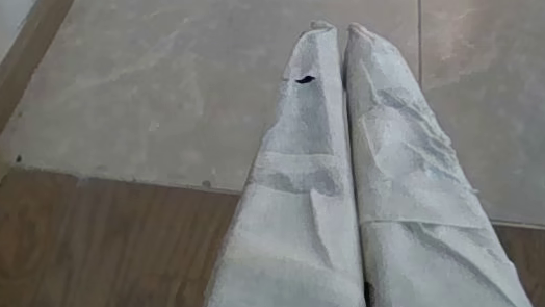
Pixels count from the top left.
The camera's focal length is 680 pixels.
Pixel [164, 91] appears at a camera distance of 40.3 in.
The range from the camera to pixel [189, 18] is 44.5 in.
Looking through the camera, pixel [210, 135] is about 38.0 in away.
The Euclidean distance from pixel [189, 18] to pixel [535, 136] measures 22.7 in.
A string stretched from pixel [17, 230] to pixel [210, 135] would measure 11.0 in.
